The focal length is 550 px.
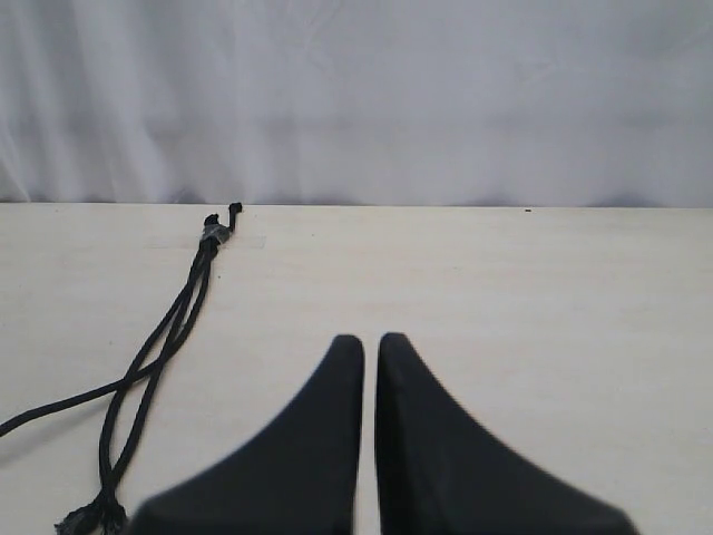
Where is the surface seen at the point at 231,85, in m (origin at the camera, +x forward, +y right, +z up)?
(0.702, -0.158, 0.205)

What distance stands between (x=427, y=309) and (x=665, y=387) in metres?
0.200

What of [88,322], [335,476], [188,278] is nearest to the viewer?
[335,476]

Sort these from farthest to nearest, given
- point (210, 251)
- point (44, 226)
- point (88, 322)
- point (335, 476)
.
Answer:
1. point (44, 226)
2. point (210, 251)
3. point (88, 322)
4. point (335, 476)

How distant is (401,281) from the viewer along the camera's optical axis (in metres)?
0.569

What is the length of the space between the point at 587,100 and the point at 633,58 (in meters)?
0.064

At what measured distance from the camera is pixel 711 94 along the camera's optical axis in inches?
25.26

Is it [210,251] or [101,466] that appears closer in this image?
[101,466]

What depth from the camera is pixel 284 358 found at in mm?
462

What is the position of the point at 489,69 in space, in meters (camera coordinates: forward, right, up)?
(0.657, 0.160, 0.210)

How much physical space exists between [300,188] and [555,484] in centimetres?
71.1

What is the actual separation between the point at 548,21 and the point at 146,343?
54.4cm

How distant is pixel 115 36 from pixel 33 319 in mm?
368

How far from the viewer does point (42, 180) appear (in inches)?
31.47

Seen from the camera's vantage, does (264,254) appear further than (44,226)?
No

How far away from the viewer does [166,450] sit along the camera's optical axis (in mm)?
378

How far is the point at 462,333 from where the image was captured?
484 millimetres

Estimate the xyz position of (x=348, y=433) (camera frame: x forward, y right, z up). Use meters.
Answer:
(0.076, -0.001, -0.026)

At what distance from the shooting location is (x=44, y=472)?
365 mm

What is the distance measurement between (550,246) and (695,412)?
260 millimetres

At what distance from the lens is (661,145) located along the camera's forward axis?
2.218 feet

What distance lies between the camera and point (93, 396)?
1.354 feet
